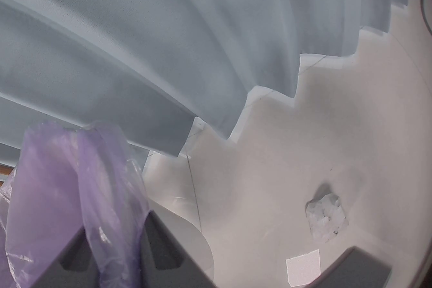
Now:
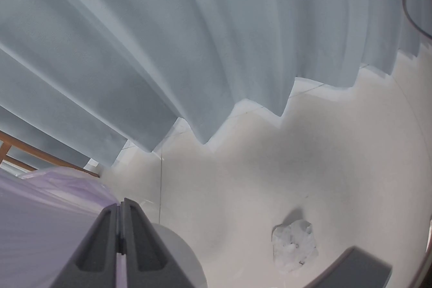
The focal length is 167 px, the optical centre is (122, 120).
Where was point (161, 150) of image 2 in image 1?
[185, 149]
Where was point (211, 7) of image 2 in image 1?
[213, 11]
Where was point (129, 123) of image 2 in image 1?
[151, 135]
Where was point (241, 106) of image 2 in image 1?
[254, 93]
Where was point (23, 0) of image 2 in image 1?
[20, 47]
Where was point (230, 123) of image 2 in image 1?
[246, 111]
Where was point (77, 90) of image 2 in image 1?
[97, 120]
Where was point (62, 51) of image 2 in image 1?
[74, 88]
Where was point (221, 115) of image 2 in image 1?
[237, 107]
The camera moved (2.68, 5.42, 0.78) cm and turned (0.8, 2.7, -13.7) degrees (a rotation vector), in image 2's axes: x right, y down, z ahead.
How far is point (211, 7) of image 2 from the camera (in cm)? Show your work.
In image 1: (213, 11)
Lens distortion: too large to triangulate
Depth by eye ≈ 22.9 cm
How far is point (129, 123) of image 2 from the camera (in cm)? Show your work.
In image 1: (151, 135)
Lens distortion: small
Corrected for the turn = (151, 135) rotated by (-0.8, -2.7, 13.7) degrees = (138, 143)
Parallax in y = 143 - 123 = 20 px
Pixels from centre = 143 - 120 = 23 px
Depth = (focal length × move down - pixels from centre × move ahead) / parallax = (167 × 5.42 - 23 × 0.78) / 20 = (905.14 - 17.94) / 20 = 887.2 / 20 = 44.4 cm
